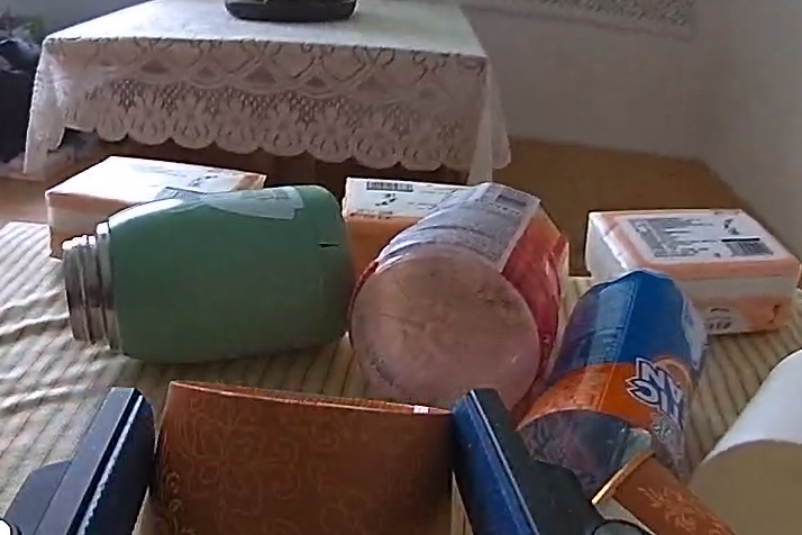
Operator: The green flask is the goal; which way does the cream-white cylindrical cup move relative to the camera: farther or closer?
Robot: farther
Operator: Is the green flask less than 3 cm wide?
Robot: no
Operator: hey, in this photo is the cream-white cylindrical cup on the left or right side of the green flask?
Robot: right
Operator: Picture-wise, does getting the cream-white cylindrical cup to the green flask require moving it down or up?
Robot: up
